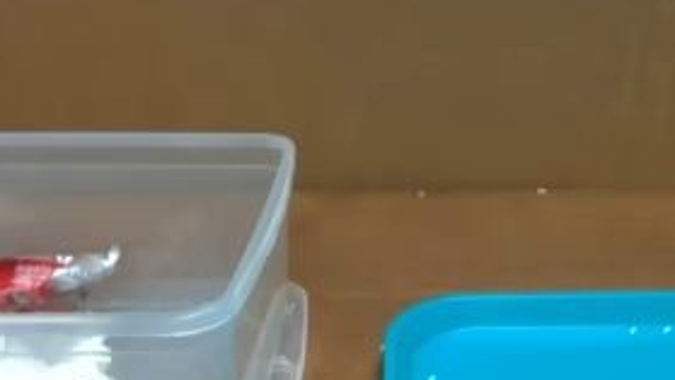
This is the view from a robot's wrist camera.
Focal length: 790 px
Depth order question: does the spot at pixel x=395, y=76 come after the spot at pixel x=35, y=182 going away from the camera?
yes

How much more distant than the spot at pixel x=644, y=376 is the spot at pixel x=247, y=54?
8.2 inches

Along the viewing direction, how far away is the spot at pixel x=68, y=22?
23.3 inches

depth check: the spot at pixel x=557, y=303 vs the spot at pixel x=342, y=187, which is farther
the spot at pixel x=342, y=187

